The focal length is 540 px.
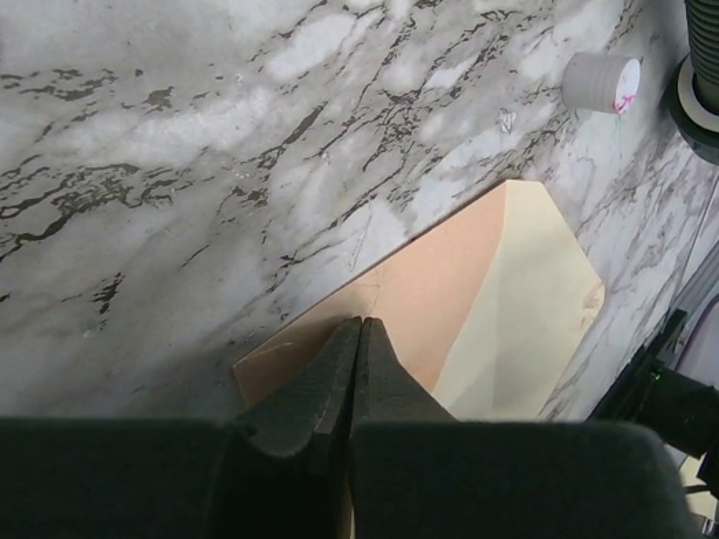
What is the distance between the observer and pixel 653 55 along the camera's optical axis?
9.75 inches

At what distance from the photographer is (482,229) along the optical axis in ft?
0.611

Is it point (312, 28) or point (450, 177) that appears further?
point (450, 177)

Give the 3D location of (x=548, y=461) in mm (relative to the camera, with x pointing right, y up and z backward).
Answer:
(11, -11, -32)

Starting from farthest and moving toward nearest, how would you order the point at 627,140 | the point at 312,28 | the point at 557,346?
the point at 557,346 → the point at 627,140 → the point at 312,28

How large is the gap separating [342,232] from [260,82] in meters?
0.045

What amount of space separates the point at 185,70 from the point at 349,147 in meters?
0.045

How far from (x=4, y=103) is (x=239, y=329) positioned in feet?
0.212

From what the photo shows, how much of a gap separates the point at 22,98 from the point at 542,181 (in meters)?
0.178

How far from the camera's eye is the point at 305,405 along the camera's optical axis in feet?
0.283

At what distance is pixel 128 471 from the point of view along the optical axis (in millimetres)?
32

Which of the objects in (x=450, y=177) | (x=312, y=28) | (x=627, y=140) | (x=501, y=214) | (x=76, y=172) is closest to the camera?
(x=76, y=172)

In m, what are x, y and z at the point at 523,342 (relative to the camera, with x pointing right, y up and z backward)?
(0.077, -0.034, -0.251)

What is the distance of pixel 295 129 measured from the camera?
116 mm

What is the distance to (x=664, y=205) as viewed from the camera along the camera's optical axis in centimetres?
35.2

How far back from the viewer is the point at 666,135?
302 millimetres

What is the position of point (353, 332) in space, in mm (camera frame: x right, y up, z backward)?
(-1, -15, -129)

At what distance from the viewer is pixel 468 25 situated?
0.144m

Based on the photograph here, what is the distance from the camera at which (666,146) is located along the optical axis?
0.309 m

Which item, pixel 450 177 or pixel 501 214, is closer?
pixel 450 177

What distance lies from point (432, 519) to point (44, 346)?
8.8 centimetres

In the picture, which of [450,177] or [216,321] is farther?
[450,177]
